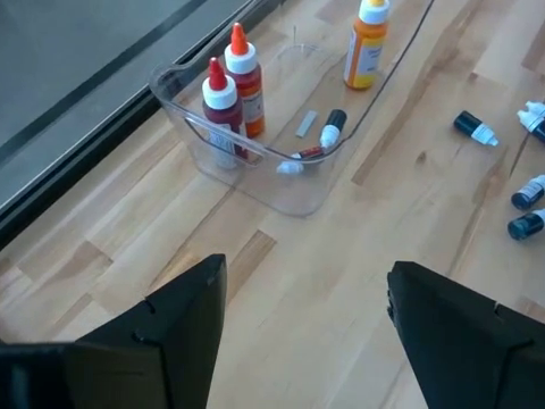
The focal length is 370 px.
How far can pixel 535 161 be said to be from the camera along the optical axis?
0.38 meters

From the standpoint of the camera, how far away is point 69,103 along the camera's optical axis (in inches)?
61.31

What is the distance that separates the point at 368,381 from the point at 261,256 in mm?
136

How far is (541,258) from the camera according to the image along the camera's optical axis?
1.079ft

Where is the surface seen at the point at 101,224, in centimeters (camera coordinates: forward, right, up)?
(36.1, -16.7, -2.0)

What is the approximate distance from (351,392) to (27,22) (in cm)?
220.0

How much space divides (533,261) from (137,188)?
38.4 centimetres

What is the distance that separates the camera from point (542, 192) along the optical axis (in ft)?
1.14

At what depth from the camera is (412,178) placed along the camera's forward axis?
0.37m

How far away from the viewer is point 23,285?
1.108ft

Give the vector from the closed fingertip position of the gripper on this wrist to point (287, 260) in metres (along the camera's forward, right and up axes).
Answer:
(0.226, 0.002, -0.031)

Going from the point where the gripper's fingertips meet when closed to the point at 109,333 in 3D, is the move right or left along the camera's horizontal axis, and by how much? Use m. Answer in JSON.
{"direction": "left", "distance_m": 0.039}

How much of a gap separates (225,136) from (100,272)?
0.17m

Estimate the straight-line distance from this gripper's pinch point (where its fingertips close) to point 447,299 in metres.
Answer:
0.04

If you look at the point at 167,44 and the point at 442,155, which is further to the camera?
the point at 167,44

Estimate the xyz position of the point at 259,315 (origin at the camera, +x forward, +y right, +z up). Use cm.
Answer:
(31.4, -1.1, -9.5)

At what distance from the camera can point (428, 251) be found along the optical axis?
1.099 feet

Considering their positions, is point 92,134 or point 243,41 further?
point 92,134

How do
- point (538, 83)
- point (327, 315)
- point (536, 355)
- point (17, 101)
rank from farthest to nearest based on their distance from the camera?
point (17, 101) → point (538, 83) → point (327, 315) → point (536, 355)

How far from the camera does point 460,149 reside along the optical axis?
1.273 ft

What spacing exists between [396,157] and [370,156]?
27mm

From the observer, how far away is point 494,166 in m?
0.38

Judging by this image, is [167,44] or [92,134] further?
[167,44]

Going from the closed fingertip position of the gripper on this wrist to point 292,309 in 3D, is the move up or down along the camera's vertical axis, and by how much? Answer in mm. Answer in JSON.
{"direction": "down", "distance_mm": 70}

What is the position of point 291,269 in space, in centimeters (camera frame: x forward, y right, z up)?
(33.1, 1.7, -5.9)

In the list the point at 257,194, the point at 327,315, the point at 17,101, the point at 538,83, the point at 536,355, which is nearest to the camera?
the point at 536,355

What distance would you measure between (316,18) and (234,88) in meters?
0.26
